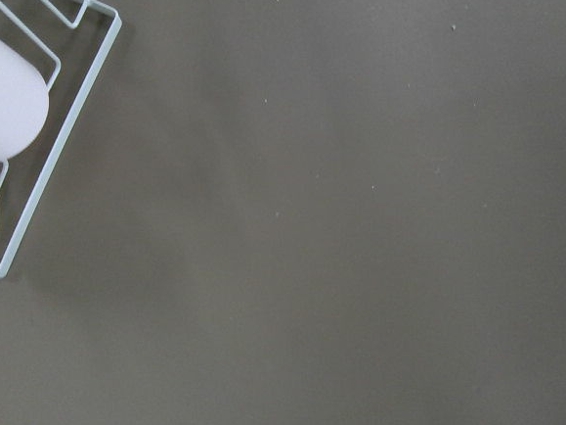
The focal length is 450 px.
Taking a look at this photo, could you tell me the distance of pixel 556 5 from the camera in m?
0.422

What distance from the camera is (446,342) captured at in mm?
377

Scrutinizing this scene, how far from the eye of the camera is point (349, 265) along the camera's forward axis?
0.372 meters

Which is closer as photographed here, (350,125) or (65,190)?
(65,190)

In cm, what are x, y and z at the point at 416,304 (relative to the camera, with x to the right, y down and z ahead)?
(11.1, 7.6, 37.7)

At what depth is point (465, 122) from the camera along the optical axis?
0.398 m

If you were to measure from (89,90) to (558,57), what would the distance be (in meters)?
0.410

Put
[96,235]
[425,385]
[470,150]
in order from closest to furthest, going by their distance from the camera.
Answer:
[96,235] < [425,385] < [470,150]

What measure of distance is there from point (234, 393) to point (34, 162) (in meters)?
0.234

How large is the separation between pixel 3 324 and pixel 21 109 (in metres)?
0.173

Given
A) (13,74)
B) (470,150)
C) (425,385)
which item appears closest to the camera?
(13,74)

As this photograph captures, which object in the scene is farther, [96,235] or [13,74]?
[96,235]

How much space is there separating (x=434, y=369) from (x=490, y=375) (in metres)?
0.049

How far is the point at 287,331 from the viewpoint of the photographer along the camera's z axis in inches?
14.18

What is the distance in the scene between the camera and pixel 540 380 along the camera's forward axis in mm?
385

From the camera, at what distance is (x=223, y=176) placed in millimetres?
365

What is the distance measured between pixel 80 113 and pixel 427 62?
0.959 ft

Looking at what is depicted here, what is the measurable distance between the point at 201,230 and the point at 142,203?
51 millimetres

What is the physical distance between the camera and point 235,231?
0.362 metres

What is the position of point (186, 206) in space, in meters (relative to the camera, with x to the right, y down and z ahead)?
(-0.077, -0.005, 0.359)

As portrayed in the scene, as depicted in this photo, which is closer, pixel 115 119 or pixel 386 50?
pixel 115 119

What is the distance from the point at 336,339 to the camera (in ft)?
1.198

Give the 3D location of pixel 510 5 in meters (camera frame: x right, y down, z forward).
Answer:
(0.206, -0.187, 0.415)
